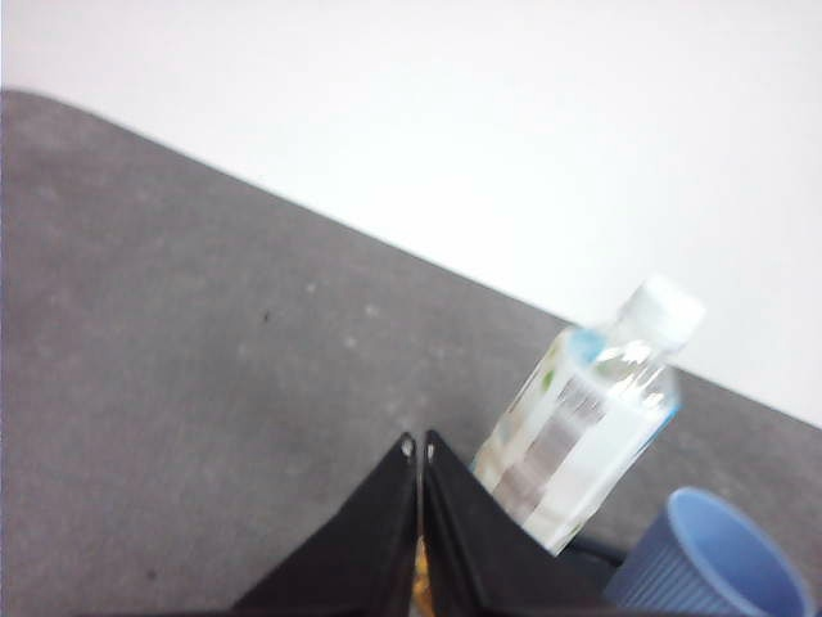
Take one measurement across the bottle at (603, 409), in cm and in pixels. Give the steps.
True size ≈ 5.9 cm
Endpoints: (542, 359), (646, 445)
Size in pixels = √((646 - 542)² + (445 - 359)²) = 135 px
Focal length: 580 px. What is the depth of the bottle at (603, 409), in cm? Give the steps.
Depth = focal length × true size / size in pixels = 580 × 5.9 / 135 = 25.3 cm
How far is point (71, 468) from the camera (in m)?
0.30
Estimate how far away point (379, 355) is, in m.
0.52
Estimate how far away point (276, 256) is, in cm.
59.0
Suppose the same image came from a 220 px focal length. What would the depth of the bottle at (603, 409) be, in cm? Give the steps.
Depth = focal length × true size / size in pixels = 220 × 5.9 / 135 = 9.6 cm
